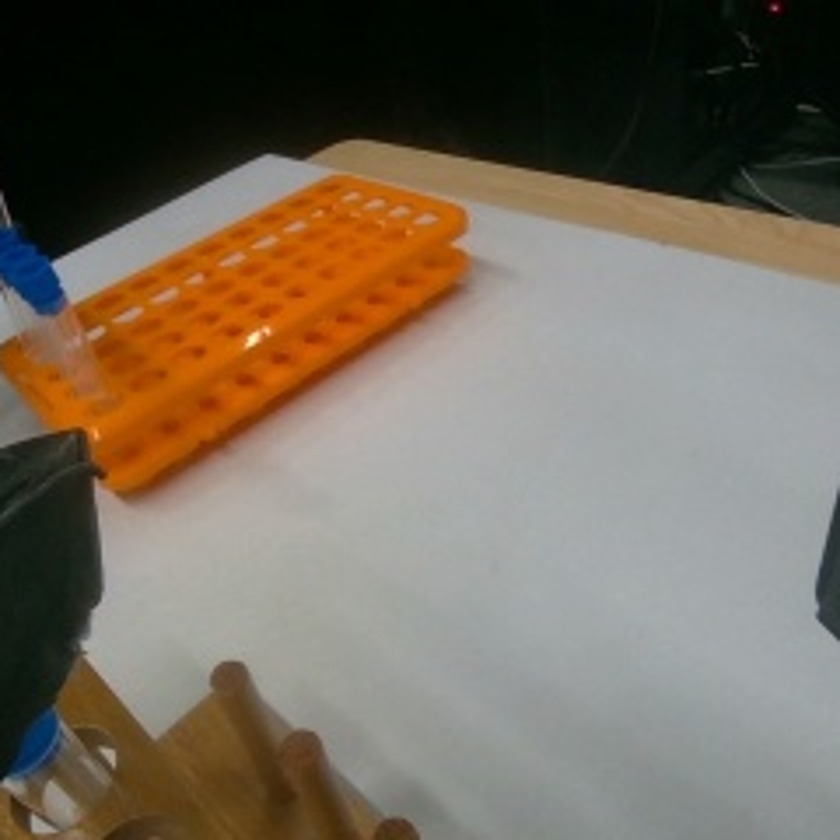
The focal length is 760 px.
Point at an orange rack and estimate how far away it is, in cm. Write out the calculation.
Position in the image: (218, 327)
Opposite edges: (51, 426), (453, 207)
Size in the image = √((453 - 51)² + (426 - 207)²) = 458 px
Actual size ≈ 24.0 cm
Depth = focal length · actual size / size in the image = 760 · 24.0 / 458 = 39.8 cm
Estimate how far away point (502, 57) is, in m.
1.554
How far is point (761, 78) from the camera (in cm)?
180.6
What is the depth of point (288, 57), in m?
1.403
